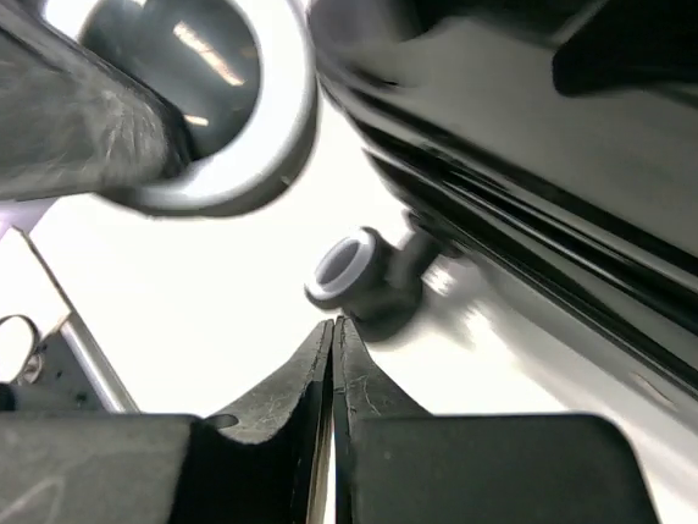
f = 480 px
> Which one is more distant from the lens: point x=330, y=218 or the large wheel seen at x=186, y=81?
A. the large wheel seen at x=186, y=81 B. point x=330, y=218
B
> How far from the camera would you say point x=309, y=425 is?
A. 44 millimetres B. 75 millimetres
B
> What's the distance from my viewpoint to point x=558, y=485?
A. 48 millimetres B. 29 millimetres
B
